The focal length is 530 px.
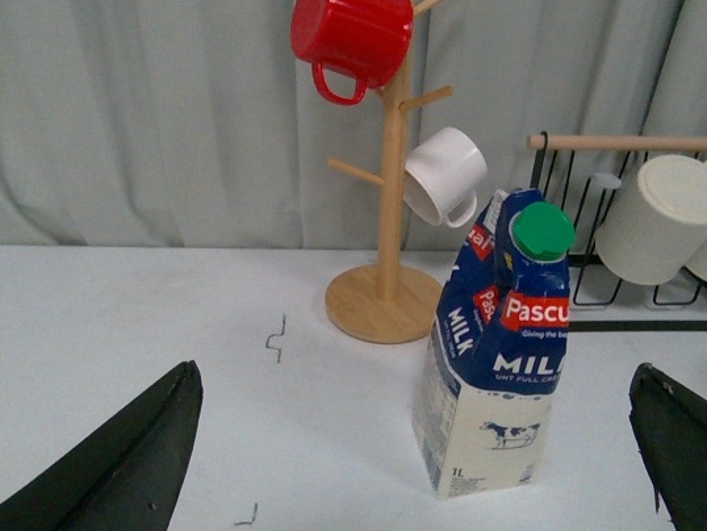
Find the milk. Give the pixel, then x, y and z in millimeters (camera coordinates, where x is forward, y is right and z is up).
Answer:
(497, 354), at (287, 79, -48)

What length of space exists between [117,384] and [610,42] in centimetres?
54.7

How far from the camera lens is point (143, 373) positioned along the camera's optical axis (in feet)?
1.554

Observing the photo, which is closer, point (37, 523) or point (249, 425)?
point (37, 523)

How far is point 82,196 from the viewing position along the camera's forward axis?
596 millimetres

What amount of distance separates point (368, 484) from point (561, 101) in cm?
41.3

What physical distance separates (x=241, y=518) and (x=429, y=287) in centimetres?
29.8

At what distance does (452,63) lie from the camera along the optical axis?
49.5 centimetres

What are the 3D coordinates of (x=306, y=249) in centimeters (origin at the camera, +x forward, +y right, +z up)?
(65.2, -5.8, 2.1)

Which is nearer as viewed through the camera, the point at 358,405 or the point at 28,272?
the point at 358,405

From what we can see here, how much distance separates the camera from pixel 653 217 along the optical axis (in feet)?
1.415

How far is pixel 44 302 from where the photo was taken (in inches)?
22.03

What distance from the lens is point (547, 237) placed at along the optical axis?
269 millimetres

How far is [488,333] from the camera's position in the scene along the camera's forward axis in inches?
11.51

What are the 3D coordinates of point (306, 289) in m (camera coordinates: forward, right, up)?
(0.583, -0.052, -0.027)

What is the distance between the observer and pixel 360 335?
504 millimetres

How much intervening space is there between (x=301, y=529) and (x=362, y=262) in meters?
0.335

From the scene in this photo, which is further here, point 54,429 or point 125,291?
point 125,291
